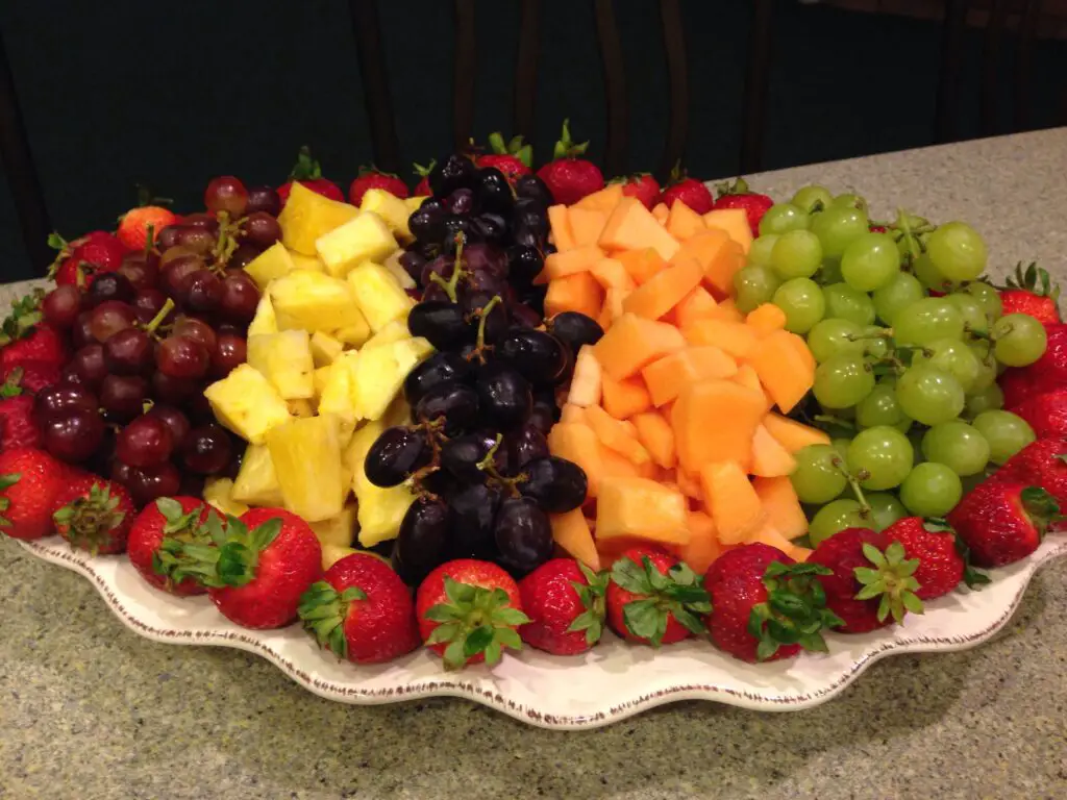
Query: distance from camera to the pile of red grapes at 160,349? Report lengths in centimetres. Reply in plain English.
Result: As far as I can tell, the pile of red grapes at 160,349 is 53 cm from the camera.
Query: depth of the pile of green grapes at 891,355
Report lengths in centimetres. Reply in plain English.
Result: The camera's distance to the pile of green grapes at 891,355 comes out to 54 cm.
Query: Tell me the distance between the orange melon chunk at 641,511 and the pile of red grapes at 160,349. Report lengths in centimetres. Reply in plain English.
Result: The estimated distance from the pile of red grapes at 160,349 to the orange melon chunk at 641,511 is 20 cm.
Query: Estimate the camera's range to the orange melon chunk at 641,511. Report lengths in centimetres. Reply in plain English.
Result: From the lens, the orange melon chunk at 641,511 is about 49 cm away.
Query: So how far away from us is the cantaloupe cube at 685,371 in this picture? Report lengths in centimetres. Reply in plain English.
Result: Looking through the camera, the cantaloupe cube at 685,371 is about 52 cm away.
